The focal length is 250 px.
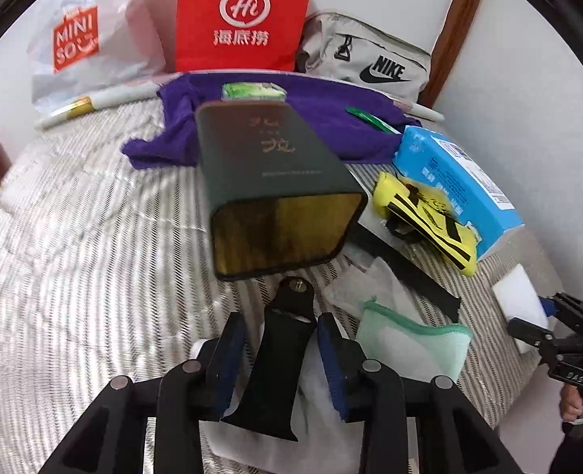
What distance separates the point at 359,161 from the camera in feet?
0.84

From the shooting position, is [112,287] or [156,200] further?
[156,200]

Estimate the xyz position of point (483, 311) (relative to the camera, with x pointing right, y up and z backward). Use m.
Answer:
(0.176, -0.063, -0.167)

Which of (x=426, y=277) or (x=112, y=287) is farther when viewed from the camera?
(x=426, y=277)

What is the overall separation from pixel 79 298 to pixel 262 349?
0.12m

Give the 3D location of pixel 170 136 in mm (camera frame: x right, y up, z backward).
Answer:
(-99, 85, -176)

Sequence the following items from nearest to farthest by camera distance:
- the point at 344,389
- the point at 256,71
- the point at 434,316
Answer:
the point at 344,389
the point at 434,316
the point at 256,71

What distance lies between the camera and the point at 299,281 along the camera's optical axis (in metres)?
0.14

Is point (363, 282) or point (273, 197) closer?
point (273, 197)

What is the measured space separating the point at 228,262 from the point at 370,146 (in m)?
0.20

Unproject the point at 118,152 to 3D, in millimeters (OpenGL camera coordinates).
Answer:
(-180, 93, -204)

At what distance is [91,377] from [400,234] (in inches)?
9.12

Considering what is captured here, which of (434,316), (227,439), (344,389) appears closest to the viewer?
(344,389)

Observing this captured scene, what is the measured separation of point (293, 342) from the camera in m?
0.11

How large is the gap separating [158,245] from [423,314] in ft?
0.61

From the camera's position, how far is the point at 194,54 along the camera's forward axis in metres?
0.32

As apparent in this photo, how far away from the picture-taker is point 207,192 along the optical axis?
0.341ft

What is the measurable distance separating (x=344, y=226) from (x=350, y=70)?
17.22 inches

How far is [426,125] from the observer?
48.1 centimetres

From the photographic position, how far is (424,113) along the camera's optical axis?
496 millimetres

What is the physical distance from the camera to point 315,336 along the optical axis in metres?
0.12

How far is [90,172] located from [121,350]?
0.610ft

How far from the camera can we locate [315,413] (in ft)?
0.32
